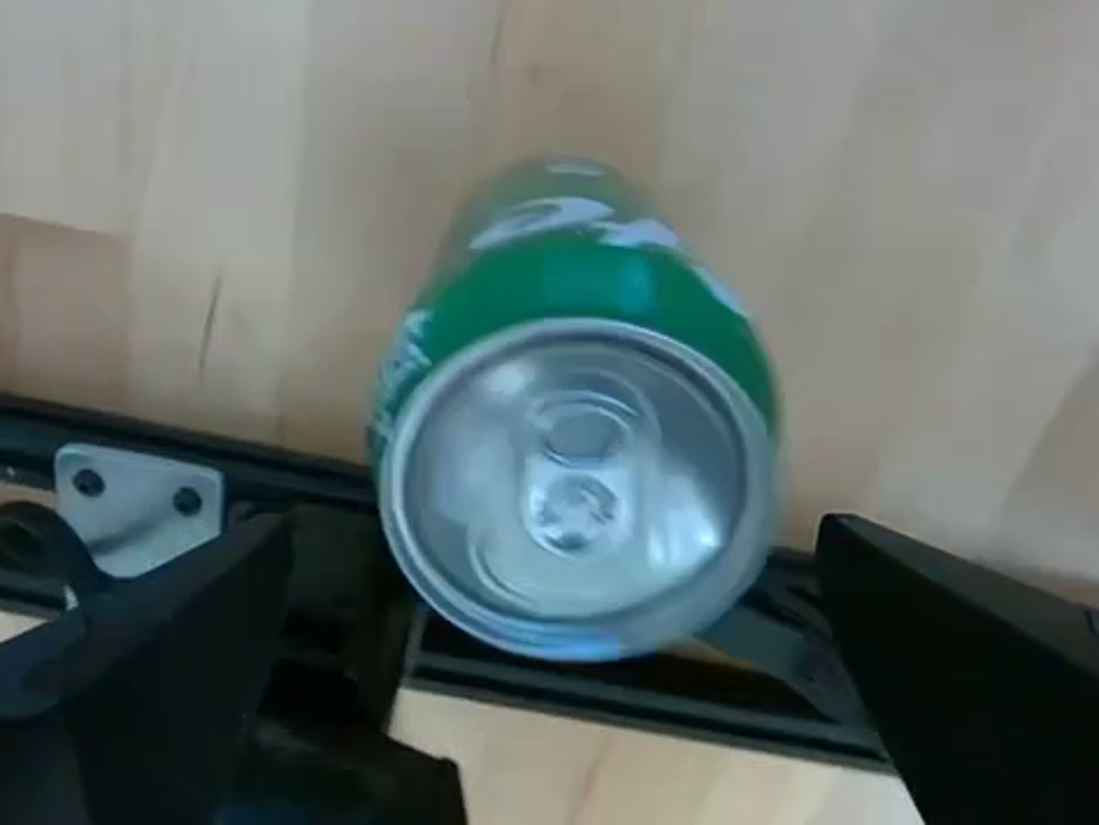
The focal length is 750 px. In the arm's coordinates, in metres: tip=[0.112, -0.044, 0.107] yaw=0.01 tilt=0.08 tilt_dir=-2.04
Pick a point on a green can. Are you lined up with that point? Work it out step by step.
Green can: pixel (575, 500)
Going straight down, the gripper lands at: (544, 529)
Offset right in the image ≈ 0.005 m
Offset up in the image ≈ 0.005 m
Image right, in the arm's axes = (cos(yaw), sin(yaw)) = (cos(0.01), sin(0.01)) = (1.000, 0.010)
Image up, in the arm's axes = (-sin(yaw), cos(yaw)) = (-0.010, 1.000)
Move = offset right × image right + offset up × image up = 0.005 × (1.000, 0.010) + 0.005 × (-0.010, 1.000) = (0.005, 0.005) m
New position = tip + move = (0.112, -0.044) + (0.005, 0.005) = (0.117, -0.039) m
Length of the move = √(0.005² + 0.005²) = 0.007 m
Lined up (within 0.02 m)? 0.007 < 0.02, so yes
